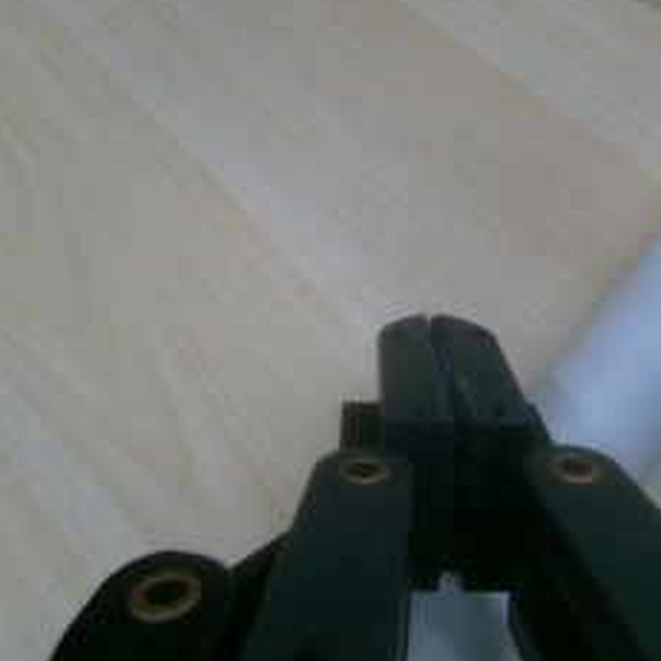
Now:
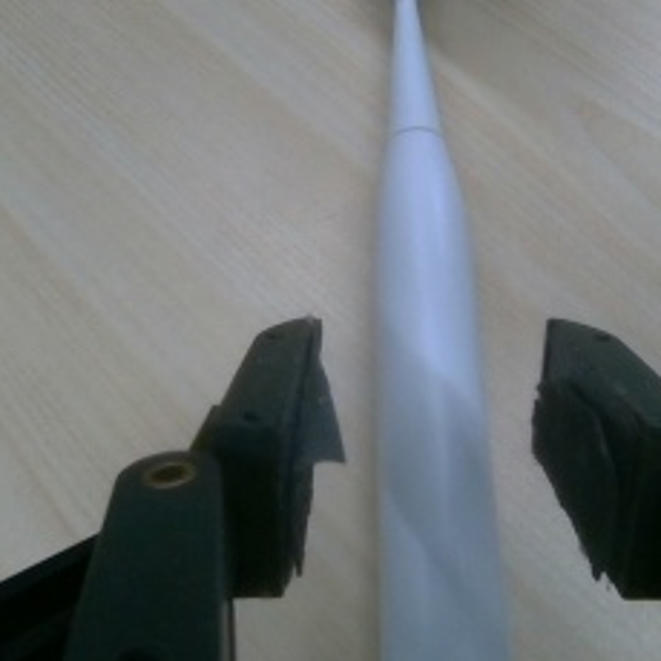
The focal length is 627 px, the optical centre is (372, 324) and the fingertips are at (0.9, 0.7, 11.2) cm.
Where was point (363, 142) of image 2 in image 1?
[617, 123]
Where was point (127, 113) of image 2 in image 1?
[347, 86]
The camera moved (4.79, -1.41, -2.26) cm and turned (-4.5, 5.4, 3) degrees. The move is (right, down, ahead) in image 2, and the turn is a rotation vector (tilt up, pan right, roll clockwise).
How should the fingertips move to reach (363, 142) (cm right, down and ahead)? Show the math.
Match in image 1: (617, 123)
Lens distortion: small
Without the rotation = (617, 123) rotated by (4.5, -5.4, -3) degrees = (545, 63)
Parallax in x = 545 - 363 = 182 px
Pixels from centre = 545 - 372 = 173 px
Depth = (focal length * move right - pixels from centre * move ahead) / parallax = (627 * 4.79 - 173 * (-2.26)) / 182 = (3003.33 - (-390.98)) / 182 = 3394.31 / 182 = 18.7 cm
Right of the camera = (x - centre x) * depth / focal length = (363 - 372) * 18.7 / 627 = -0.3 cm
Down from the camera = (y - centre y) * depth / focal length = (142 - 324) * 18.7 / 627 = -5.4 cm
From the fingertips = (right, down, depth) - fingertips = (-0.3, -5.4, 18.7) - (0.9, 0.7, 11.2) = (-1.2, -6.1, 7.5) cm
If I closed now, would that point be between the fingertips? no
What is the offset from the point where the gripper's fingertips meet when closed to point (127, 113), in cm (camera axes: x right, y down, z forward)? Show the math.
Match in image 1: (347, 86)
Lens distortion: small
Without the rotation = (347, 86) rotated by (4.5, -5.4, -3) degrees = (271, 29)
Parallax in x = 271 - 127 = 144 px
Pixels from centre = 271 - 372 = -101 px
Depth = (focal length * move right - pixels from centre * move ahead) / parallax = (627 * 4.79 - (-101) * (-2.26)) / 144 = (3003.33 - 228.26) / 144 = 2775.07 / 144 = 19.3 cm
Right of the camera = (x - centre x) * depth / focal length = (127 - 372) * 19.3 / 627 = -7.5 cm
Down from the camera = (y - centre y) * depth / focal length = (113 - 324) * 19.3 / 627 = -6.5 cm
From the fingertips = (right, down, depth) - fingertips = (-7.5, -6.5, 19.3) - (0.9, 0.7, 11.2) = (-8.4, -7.2, 8.1) cm
If I closed now, would that point be between the fingertips? no
